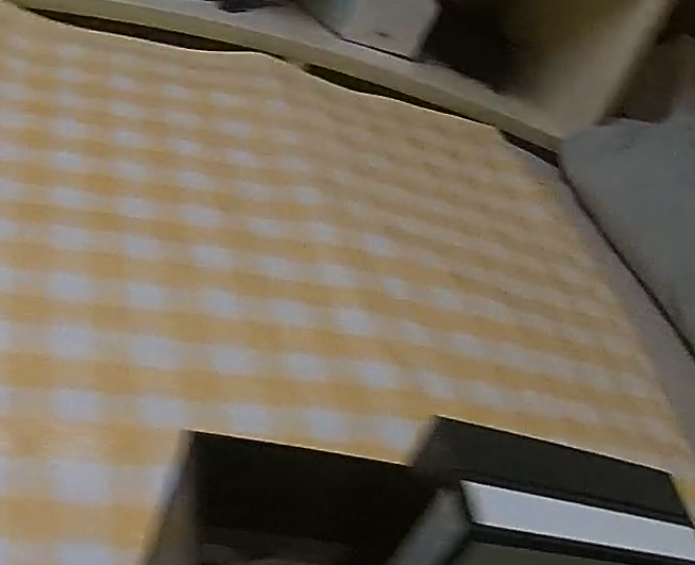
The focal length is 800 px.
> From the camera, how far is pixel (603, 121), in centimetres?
About 85.2 centimetres
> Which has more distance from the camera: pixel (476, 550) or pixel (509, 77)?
Pixel (509, 77)
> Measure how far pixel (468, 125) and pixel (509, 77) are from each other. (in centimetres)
About 23.2 centimetres
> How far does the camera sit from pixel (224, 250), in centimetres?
About 45.5 centimetres
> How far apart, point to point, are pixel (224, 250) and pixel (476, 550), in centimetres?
About 27.2 centimetres
